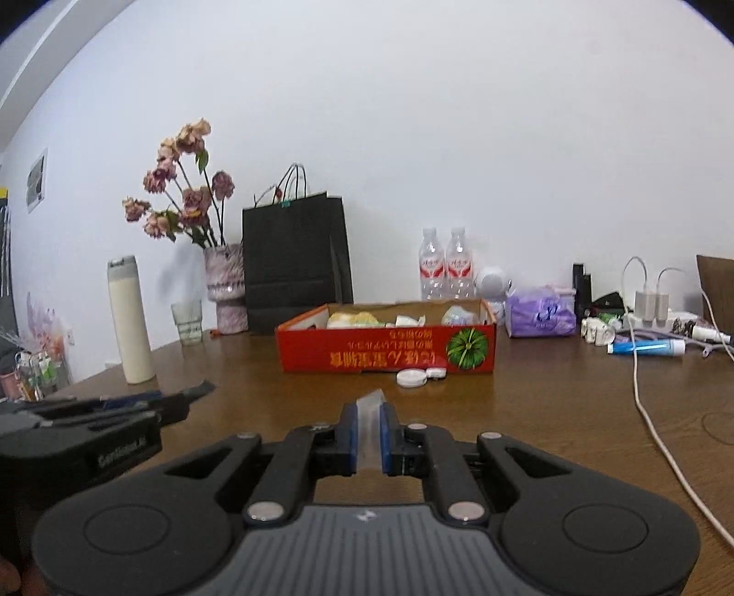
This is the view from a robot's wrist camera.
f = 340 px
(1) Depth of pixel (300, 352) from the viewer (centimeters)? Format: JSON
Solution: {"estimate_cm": 51.1}
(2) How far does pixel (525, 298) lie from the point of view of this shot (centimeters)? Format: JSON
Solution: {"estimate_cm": 63.5}
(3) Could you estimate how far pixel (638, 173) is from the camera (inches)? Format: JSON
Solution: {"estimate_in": 23.7}
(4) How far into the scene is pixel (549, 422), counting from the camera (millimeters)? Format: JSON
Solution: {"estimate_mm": 301}
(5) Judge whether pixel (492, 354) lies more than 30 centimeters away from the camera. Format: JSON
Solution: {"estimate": true}
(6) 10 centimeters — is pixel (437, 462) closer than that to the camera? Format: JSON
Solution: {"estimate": true}
